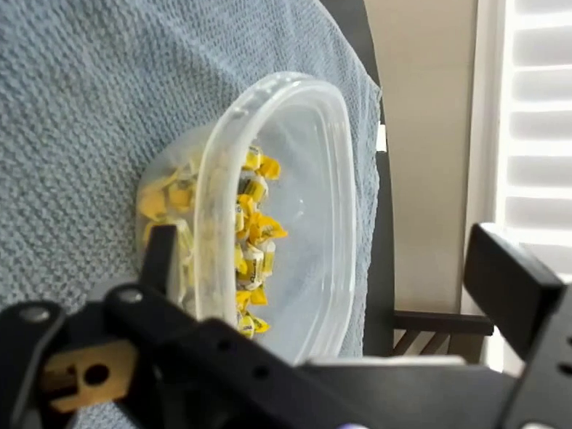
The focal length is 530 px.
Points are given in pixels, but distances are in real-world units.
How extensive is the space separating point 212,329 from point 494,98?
98.0cm

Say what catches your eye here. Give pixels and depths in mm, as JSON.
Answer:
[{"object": "lunchbox", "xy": [316, 183], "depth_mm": 437}]

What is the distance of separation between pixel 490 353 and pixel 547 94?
468mm

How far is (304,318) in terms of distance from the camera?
0.418m

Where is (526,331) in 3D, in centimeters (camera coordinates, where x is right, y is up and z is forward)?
(5.8, -2.8, 13.9)

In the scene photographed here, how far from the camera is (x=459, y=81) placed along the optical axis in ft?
3.295

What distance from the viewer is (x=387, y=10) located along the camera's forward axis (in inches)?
40.68

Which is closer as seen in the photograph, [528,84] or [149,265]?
[149,265]

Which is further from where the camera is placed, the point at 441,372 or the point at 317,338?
the point at 317,338

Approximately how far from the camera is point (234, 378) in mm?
84

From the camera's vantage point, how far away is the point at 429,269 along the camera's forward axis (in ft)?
3.440

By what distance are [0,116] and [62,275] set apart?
0.060m

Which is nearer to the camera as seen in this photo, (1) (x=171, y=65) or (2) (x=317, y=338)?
(1) (x=171, y=65)

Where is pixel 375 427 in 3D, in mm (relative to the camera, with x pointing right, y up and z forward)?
(12, -28, 74)

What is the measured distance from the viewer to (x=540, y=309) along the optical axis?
13.3 cm

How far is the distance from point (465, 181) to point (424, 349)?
0.318 metres

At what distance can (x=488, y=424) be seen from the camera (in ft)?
0.285

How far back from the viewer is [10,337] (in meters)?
0.096
